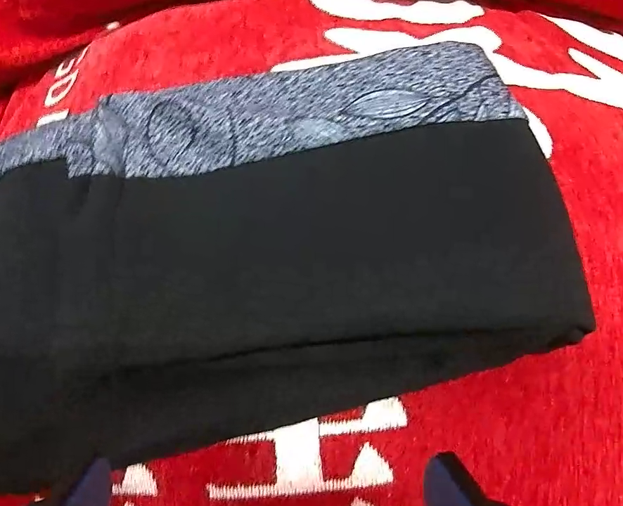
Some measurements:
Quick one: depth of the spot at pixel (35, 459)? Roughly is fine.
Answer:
7 inches
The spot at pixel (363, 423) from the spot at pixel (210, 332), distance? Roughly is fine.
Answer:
3 inches
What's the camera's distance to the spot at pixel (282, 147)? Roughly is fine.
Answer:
7 inches
